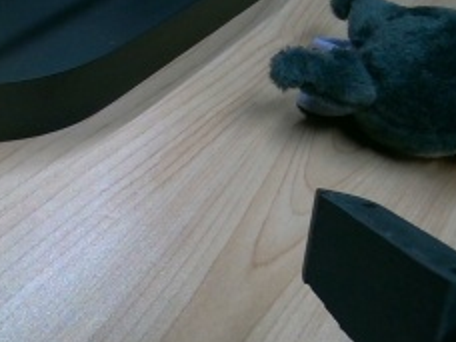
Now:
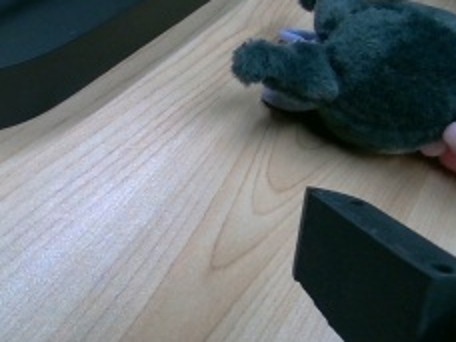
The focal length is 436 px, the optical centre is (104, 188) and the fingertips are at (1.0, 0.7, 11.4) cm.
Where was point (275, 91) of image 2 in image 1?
[312, 96]
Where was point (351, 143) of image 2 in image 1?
[388, 146]
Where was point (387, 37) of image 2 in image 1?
[424, 42]
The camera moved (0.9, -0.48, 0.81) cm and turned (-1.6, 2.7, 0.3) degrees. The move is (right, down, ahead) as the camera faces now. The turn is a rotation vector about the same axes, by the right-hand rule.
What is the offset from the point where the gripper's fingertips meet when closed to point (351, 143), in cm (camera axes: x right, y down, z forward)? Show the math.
Same point in image 1: (388, 146)
Lens distortion: small
Without the rotation = (388, 146) rotated by (1.6, -2.7, -0.3) degrees = (360, 134)
Disparity in x = 360 - 351 = 9 px, too small to triangulate
Depth by eye ≈ 17.9 cm
Right of the camera = (x - centre x) · depth / focal length = (351 - 104) · 17.9 / 436 = 10.1 cm
Down from the camera = (y - centre y) · depth / focal length = (143 - 188) · 17.9 / 436 = -1.8 cm
Offset = (right, down, depth) - fingertips = (10.1, -1.8, 17.9) - (1.0, 0.7, 11.4) = (9.1, -2.5, 6.5) cm
Between the fingers? no
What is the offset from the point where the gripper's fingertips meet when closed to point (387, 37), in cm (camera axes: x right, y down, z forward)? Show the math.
Same point in image 1: (424, 42)
Lens distortion: small
Without the rotation = (424, 42) rotated by (1.6, -2.7, -0.3) degrees = (396, 32)
Disparity in x = 396 - 387 = 9 px, too small to triangulate
Depth by eye ≈ 16.0 cm
Right of the camera = (x - centre x) · depth / focal length = (387 - 104) · 16.0 / 436 = 10.4 cm
Down from the camera = (y - centre y) · depth / focal length = (37 - 188) · 16.0 / 436 = -5.5 cm
Offset = (right, down, depth) - fingertips = (10.4, -5.5, 16.0) - (1.0, 0.7, 11.4) = (9.4, -6.2, 4.6) cm
Between the fingers? no
